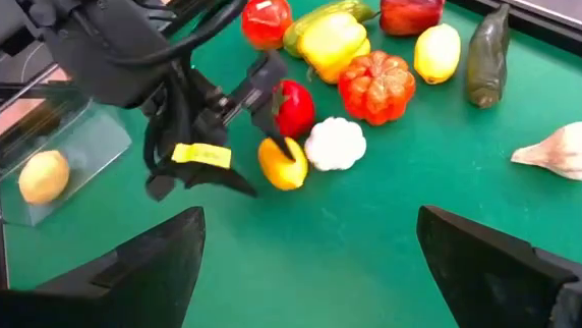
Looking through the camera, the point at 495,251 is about 7.4 centimetres away.
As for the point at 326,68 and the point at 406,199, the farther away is the point at 326,68.
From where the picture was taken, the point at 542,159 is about 30.0 centimetres away.
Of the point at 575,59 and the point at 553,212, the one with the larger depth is the point at 575,59.
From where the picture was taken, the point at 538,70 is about 36.3 centimetres away.
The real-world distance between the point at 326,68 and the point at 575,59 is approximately 26.6 centimetres.
